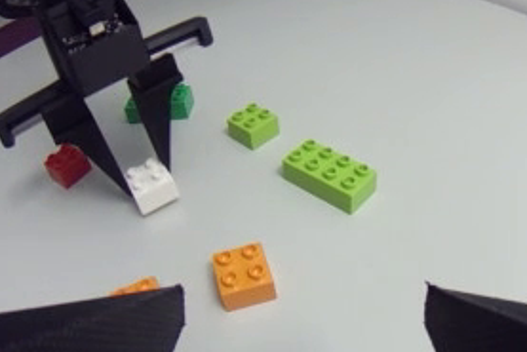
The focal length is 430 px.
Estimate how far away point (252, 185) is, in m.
0.327
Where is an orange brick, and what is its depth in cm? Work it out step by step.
Position in the image: (240, 265)
Endpoints: (236, 249), (250, 304)
Span in pixels = sqrt((250 - 236)**2 + (304 - 249)**2) = 57 px
Real span ~ 3.4 cm
Depth = focal length * real span / span in pixels = 430 * 3.4 / 57 = 25.6 cm
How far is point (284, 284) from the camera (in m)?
0.261
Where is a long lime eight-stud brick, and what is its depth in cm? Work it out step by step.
Position in the image: (320, 170)
Endpoints: (288, 154), (370, 195)
Span in pixels = sqrt((370 - 288)**2 + (195 - 154)**2) = 92 px
Real span ~ 6.6 cm
Depth = focal length * real span / span in pixels = 430 * 6.6 / 92 = 30.8 cm
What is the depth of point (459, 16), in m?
0.572
